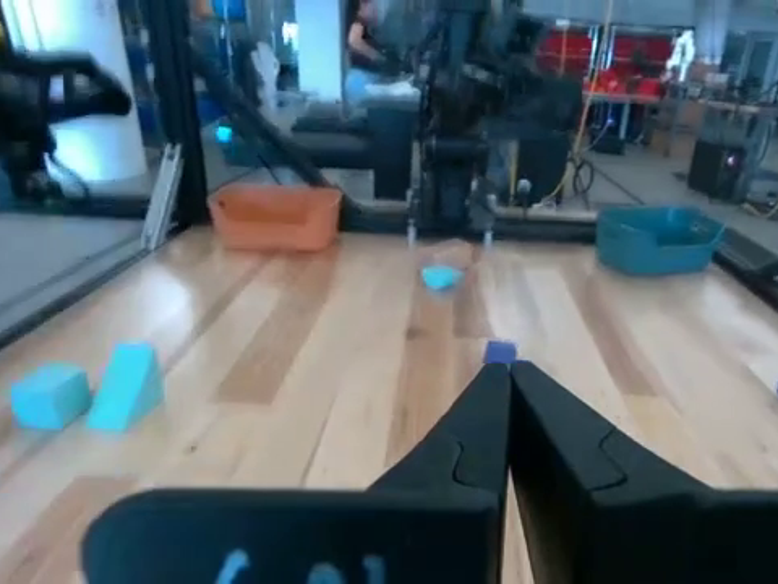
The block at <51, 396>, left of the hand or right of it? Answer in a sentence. The block at <51, 396> is positioned to the gripper's left.
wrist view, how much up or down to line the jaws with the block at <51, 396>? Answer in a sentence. In the eye-in-hand camera, the up/down gap between the gripper's aim and the block at <51, 396> is 12.0 cm down.
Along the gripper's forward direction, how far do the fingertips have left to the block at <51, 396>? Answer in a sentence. Along the tool axis, the block at <51, 396> sits beyond the tool tip by 19.0 cm.
